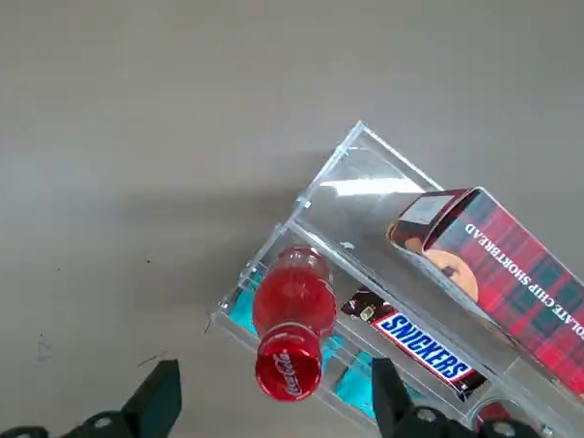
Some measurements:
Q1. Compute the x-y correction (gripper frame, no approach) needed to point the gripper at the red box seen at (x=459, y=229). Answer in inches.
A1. Right: 3.2 in, up: 2.1 in

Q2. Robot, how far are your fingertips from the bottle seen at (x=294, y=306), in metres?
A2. Approximately 0.042 m

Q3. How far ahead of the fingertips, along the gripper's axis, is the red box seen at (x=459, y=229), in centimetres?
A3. Approximately 2.2 cm

